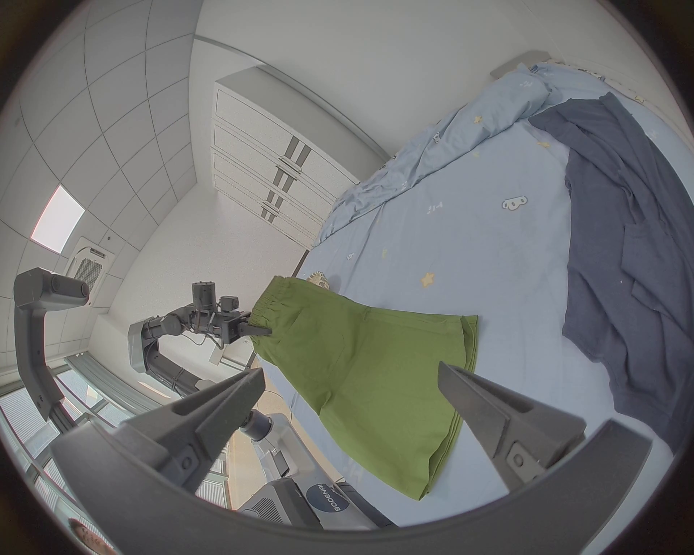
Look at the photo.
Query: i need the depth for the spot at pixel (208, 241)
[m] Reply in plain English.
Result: 3.03 m.
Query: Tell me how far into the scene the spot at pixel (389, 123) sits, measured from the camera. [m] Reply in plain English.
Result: It's 1.30 m away.
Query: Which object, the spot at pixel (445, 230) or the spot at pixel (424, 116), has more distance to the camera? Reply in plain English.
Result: The spot at pixel (424, 116) is the more distant one.
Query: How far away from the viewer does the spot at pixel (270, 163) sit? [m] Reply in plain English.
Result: The spot at pixel (270, 163) sits about 1.52 m away.
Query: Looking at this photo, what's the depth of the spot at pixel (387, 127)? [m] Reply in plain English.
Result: Close to 1.34 m.
